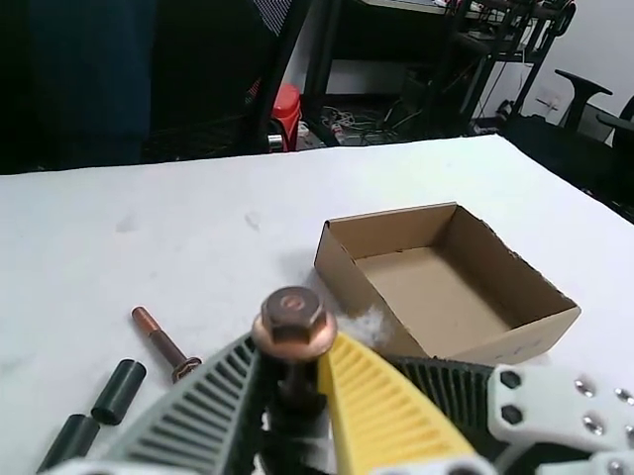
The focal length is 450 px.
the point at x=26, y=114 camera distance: 43.5 cm
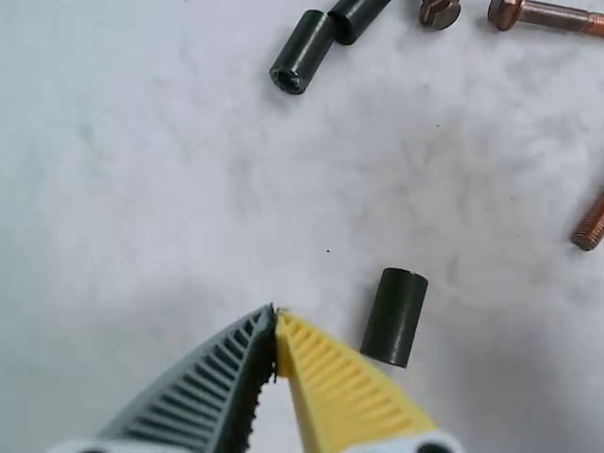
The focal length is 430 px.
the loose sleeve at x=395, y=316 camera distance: 15.4 cm
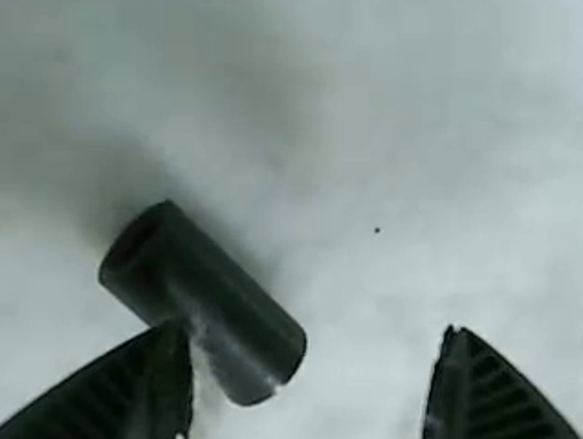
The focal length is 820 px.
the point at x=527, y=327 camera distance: 17.2 cm
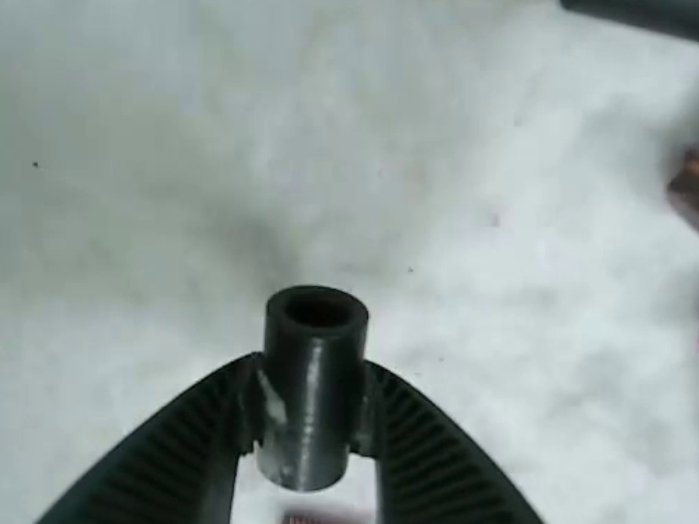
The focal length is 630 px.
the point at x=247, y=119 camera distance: 11.1 cm
